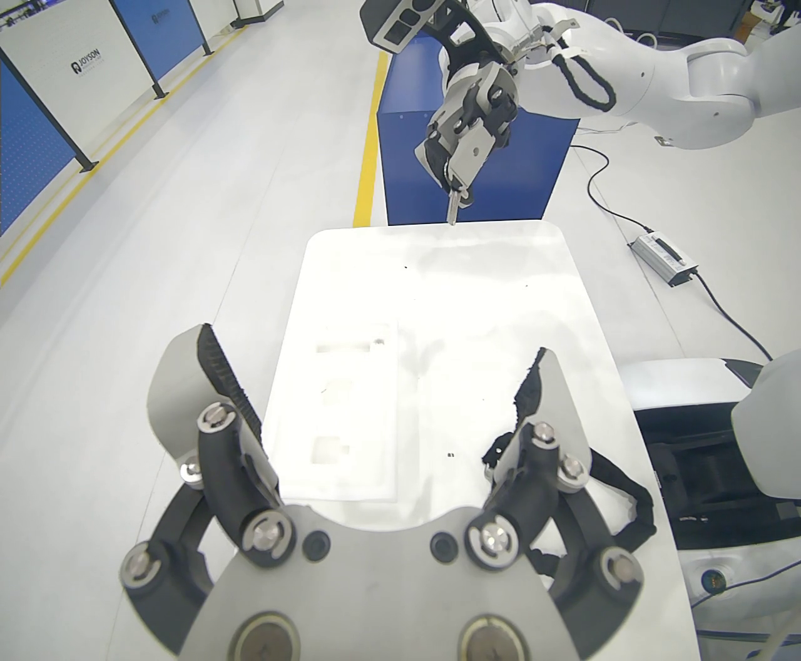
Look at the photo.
Where should a text box go to avoid covering the power adapter, right or left?
[1] right [2] left
Answer:
[2]
The power adapter should sit in the middle of the final image. Adding canvas is not allowed, only trimming: which side, left or right?
[1] right [2] left
Answer:
[2]
